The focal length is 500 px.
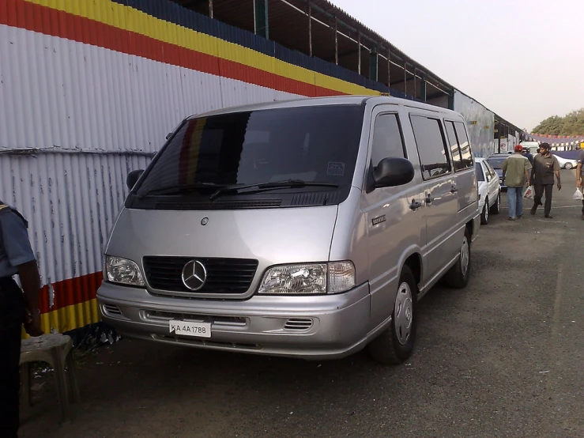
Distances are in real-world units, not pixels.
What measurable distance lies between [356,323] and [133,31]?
416 cm

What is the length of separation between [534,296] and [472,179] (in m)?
1.66

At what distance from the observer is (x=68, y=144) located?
15.1ft

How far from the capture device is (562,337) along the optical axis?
449 cm

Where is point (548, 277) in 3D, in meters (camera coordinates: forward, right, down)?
(6.63, 3.41, 0.78)

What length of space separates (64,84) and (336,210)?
3064 millimetres

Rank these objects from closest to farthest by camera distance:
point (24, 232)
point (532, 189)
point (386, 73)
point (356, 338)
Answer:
point (24, 232), point (356, 338), point (532, 189), point (386, 73)

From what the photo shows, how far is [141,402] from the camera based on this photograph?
363 centimetres

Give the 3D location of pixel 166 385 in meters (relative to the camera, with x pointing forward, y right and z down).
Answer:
(3.88, -0.98, 1.29)

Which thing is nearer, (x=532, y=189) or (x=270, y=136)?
(x=270, y=136)

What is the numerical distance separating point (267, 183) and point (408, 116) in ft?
5.60

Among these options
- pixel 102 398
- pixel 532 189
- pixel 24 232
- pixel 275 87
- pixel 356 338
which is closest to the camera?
pixel 24 232

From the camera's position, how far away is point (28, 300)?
2.74 metres

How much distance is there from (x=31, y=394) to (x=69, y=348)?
646 mm

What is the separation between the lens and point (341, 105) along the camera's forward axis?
12.6 ft

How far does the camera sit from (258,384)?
3.80 meters

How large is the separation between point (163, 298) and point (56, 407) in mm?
1239

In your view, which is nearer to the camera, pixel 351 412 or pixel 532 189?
pixel 351 412

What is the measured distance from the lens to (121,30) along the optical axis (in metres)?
5.26

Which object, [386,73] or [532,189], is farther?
[386,73]

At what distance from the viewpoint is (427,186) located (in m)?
4.56

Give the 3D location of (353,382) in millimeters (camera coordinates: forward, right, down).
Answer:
(3764, 464, 1229)

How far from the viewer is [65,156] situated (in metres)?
4.59
